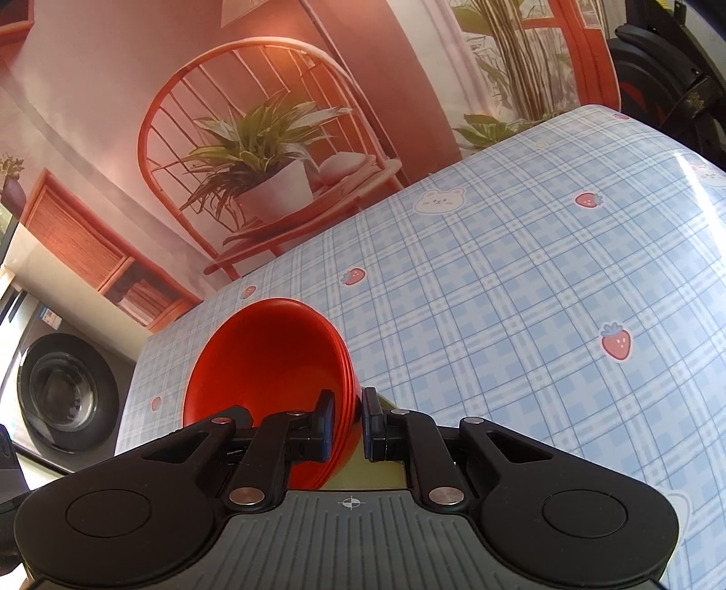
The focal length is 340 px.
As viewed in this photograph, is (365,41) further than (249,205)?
No

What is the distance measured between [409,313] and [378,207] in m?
0.202

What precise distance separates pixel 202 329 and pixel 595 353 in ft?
1.668

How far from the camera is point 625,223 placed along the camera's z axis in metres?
0.230

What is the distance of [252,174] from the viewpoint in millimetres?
544

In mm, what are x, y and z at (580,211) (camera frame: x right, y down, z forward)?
(229, -104, 266)

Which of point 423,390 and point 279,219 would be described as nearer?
point 423,390

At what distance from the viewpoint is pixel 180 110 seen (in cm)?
42.9

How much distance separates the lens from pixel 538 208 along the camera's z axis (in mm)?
296

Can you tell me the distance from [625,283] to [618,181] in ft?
0.465

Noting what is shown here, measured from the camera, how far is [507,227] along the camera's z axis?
305 millimetres

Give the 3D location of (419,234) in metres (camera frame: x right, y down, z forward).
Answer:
(0.080, -0.092, 0.367)

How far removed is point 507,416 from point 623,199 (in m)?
0.252

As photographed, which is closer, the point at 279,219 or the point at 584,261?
the point at 584,261

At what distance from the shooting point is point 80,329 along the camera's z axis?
3.778ft

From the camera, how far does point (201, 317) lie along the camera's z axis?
52.7cm

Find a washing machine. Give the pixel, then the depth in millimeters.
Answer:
[64, 400], 1033 millimeters

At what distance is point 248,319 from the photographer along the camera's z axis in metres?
0.179
